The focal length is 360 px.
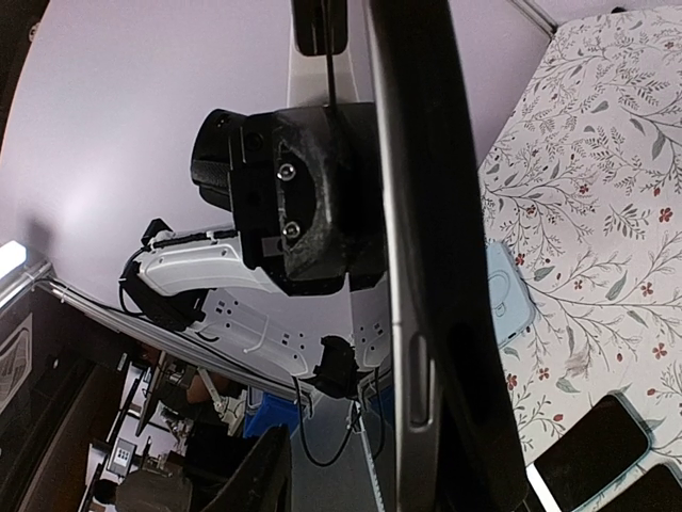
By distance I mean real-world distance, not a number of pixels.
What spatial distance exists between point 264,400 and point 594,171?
2.653 feet

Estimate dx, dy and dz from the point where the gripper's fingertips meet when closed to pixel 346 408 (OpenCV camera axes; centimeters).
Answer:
(0.7, 25.1, 58.4)

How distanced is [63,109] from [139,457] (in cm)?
353.4

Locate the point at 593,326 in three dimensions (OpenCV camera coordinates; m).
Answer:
(0.252, 0.072, 0.301)

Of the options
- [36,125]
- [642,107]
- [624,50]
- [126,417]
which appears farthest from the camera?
[126,417]

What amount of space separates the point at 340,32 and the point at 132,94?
2.003 ft

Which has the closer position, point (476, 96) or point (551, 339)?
point (551, 339)

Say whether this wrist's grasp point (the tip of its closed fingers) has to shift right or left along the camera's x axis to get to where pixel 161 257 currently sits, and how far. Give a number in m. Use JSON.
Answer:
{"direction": "left", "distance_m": 0.192}

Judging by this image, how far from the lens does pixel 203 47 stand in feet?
1.779

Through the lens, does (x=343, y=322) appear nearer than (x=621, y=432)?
No

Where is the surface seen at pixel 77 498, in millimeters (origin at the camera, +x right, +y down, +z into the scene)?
(-2918, 2679, 2614)

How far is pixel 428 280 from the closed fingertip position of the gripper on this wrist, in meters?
0.068

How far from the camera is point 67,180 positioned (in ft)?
1.941

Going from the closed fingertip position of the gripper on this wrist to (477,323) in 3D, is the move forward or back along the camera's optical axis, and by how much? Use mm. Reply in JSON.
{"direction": "back", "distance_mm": 44}

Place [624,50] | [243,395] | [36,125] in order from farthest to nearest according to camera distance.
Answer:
[243,395] > [36,125] > [624,50]

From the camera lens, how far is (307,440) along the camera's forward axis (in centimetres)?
76.0

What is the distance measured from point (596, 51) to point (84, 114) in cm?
91.6

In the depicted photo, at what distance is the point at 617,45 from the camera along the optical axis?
14.74 inches

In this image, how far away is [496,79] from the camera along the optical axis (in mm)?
634

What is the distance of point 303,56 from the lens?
5.44 inches

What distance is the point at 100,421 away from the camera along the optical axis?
3.500 m

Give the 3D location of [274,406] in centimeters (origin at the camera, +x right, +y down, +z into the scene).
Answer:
(-16.4, 36.5, 81.2)

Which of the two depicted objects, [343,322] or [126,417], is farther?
[126,417]

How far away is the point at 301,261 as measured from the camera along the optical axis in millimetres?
124

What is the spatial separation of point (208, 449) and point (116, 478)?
1.032 m

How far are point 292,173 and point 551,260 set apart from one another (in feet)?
1.254

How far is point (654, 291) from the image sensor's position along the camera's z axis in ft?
0.815
